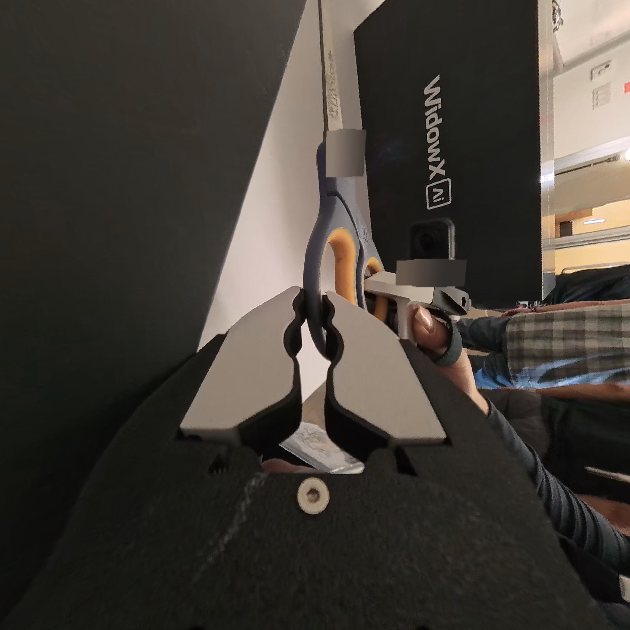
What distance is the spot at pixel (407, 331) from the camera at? It's 17.6cm away.
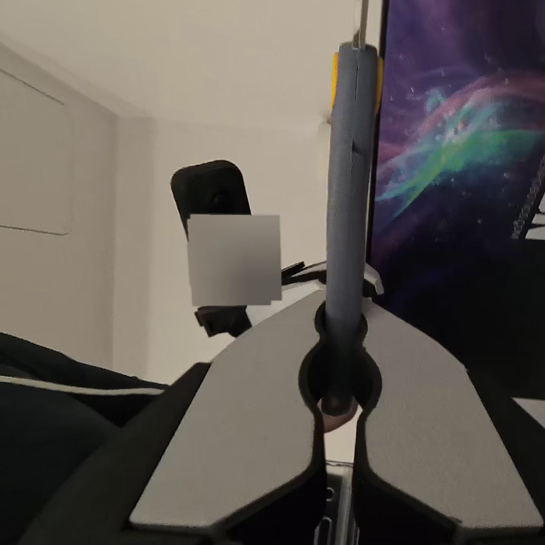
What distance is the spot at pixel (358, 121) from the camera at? It's 13.0cm away.
